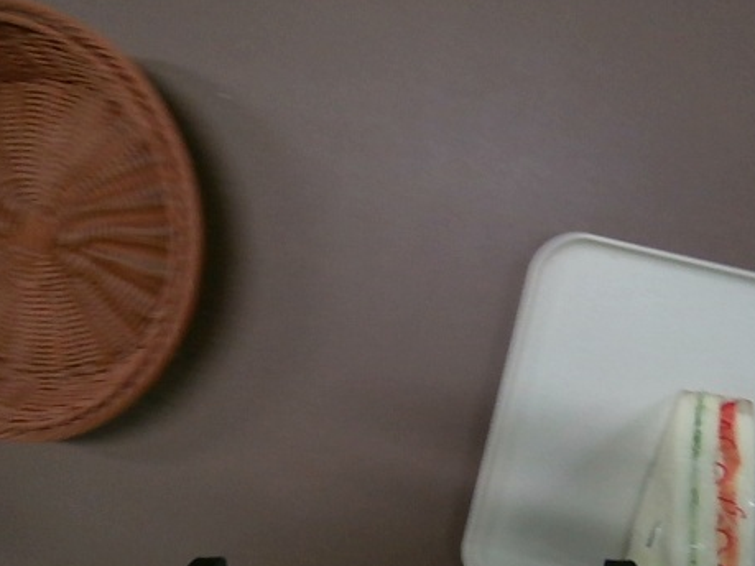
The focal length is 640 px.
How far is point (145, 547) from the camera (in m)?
0.497
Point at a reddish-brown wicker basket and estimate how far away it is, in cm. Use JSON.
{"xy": [71, 206], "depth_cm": 45.6}
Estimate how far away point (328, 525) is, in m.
0.476
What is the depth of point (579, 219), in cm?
42.5
